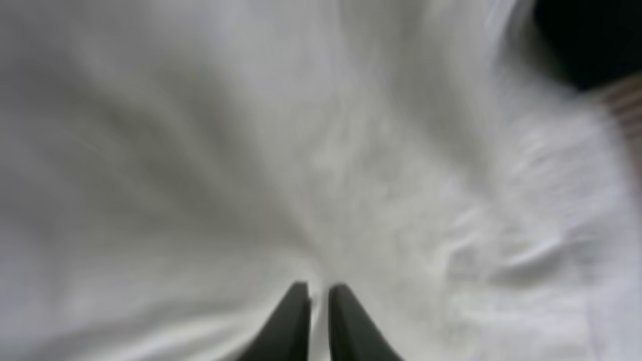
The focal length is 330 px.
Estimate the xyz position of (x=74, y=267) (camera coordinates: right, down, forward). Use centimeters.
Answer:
(-9.8, 3.5, 12.9)

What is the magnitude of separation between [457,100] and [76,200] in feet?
0.45

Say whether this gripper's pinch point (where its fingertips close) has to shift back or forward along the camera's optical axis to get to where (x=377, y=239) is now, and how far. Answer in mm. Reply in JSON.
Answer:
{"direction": "forward", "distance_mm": 23}

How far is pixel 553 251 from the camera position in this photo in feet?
0.38

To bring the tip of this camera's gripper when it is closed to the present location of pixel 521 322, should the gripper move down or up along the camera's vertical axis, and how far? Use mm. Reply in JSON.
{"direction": "down", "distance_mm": 21}

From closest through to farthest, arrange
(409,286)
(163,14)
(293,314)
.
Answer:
(293,314) → (163,14) → (409,286)

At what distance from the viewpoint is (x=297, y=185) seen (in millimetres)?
113

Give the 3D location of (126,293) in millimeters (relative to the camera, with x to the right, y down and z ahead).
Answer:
(-78, 46, 131)

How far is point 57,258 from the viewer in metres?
0.13

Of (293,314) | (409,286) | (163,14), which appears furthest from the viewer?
(409,286)

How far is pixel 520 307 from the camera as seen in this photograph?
0.12 metres

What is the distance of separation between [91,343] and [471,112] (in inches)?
7.04

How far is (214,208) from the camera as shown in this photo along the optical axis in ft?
0.38

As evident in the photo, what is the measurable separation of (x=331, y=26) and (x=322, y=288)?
9.2 centimetres

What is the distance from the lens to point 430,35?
0.314ft

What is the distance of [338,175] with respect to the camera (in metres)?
0.11

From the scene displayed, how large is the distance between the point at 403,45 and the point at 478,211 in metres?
0.06

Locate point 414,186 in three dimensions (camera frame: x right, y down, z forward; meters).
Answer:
(0.033, 0.002, 0.110)

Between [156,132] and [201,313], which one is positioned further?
[201,313]

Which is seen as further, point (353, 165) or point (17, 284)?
point (17, 284)

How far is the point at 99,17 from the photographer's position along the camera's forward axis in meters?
0.10

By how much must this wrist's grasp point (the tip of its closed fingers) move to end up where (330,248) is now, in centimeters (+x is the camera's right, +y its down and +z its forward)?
(0.5, -1.0, 2.5)

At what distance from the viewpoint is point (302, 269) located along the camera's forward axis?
12.3cm

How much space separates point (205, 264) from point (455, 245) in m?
0.09

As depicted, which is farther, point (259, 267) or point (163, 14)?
point (259, 267)

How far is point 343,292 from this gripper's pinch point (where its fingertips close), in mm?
14

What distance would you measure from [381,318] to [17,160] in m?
0.15
